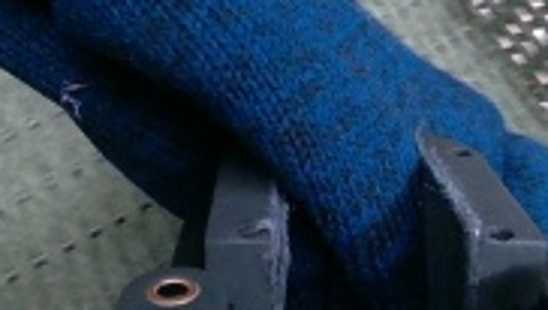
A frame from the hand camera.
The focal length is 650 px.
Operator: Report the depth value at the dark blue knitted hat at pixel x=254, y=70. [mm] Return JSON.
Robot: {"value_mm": 87}
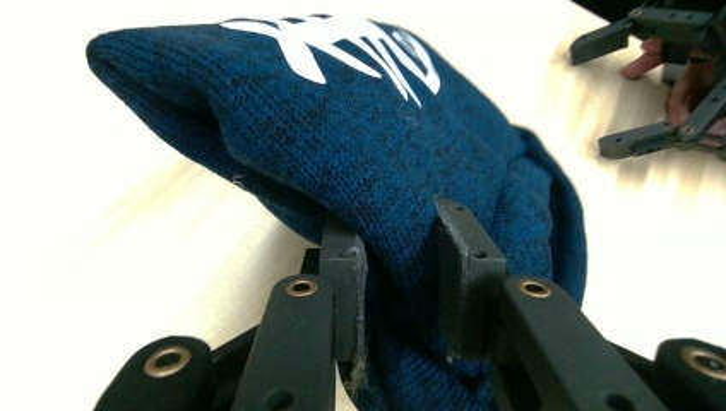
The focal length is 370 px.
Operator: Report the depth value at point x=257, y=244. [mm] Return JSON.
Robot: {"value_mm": 200}
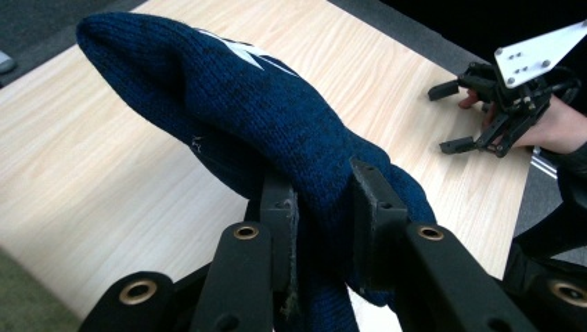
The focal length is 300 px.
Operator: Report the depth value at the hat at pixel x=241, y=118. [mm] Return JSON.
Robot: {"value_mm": 85}
